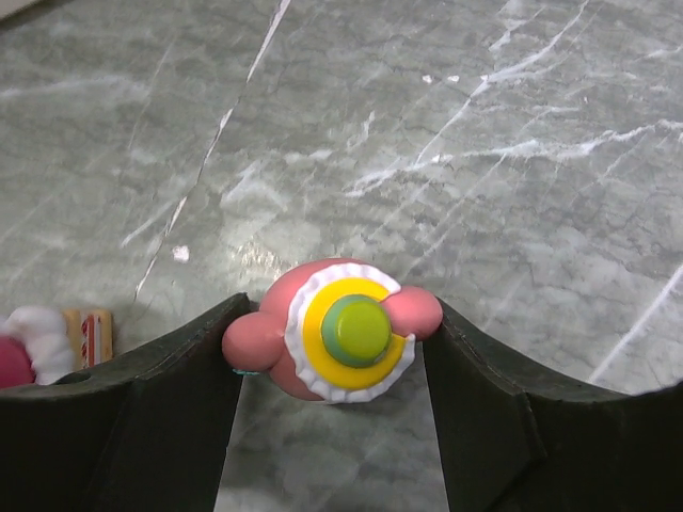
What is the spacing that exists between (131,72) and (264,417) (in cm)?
14.7

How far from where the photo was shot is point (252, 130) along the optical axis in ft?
0.548

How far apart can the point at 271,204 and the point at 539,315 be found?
0.110 m

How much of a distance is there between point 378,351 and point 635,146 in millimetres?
148

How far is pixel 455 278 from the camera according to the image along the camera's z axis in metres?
0.158

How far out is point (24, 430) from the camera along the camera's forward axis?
4.9 centimetres

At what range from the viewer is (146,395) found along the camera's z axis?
75 millimetres

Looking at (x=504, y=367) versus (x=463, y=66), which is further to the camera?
(x=463, y=66)

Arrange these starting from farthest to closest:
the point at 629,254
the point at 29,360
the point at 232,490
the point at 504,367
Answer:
1. the point at 629,254
2. the point at 232,490
3. the point at 29,360
4. the point at 504,367

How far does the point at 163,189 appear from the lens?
0.529 ft

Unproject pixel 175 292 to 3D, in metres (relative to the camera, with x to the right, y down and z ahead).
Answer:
(-0.064, 0.014, 0.154)

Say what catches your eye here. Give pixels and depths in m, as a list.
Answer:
- round pink yellow-topped toy (347,331): 0.098 m

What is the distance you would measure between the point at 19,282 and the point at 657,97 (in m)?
0.265

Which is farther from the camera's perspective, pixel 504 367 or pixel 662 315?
pixel 662 315

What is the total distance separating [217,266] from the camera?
15.6cm

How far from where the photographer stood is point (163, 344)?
0.097 meters

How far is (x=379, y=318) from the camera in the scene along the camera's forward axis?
101 millimetres

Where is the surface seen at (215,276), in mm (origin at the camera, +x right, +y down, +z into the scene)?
(-50, 9, 155)
